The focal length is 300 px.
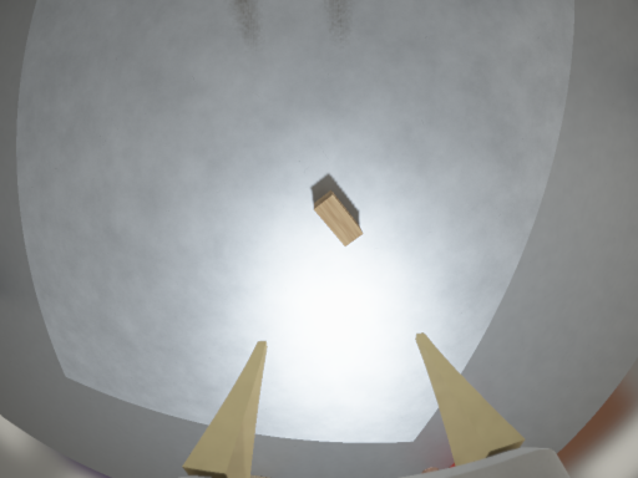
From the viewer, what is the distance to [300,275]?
0.394 meters

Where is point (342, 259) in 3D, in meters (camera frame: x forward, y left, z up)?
(0.388, -0.030, -0.026)

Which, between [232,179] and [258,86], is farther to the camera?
[232,179]

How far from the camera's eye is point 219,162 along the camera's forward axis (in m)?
0.336

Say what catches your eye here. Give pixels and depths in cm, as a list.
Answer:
- block (338, 218): 34.0 cm

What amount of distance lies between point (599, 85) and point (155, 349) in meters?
2.325

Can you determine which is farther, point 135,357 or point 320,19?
point 135,357

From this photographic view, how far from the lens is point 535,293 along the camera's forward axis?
155.6cm

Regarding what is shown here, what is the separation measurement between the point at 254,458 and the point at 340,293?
8.428 ft

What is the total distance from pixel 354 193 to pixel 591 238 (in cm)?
206.7

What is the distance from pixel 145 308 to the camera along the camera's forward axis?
1.342ft

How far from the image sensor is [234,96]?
30.9cm

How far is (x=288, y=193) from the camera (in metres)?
0.354

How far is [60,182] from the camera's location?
329mm

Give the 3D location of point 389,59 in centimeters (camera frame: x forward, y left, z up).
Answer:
(29.8, -8.1, 20.6)

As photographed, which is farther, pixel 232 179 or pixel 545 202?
pixel 545 202

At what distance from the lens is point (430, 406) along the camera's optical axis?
1.696ft

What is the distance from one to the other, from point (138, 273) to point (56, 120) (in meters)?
0.265
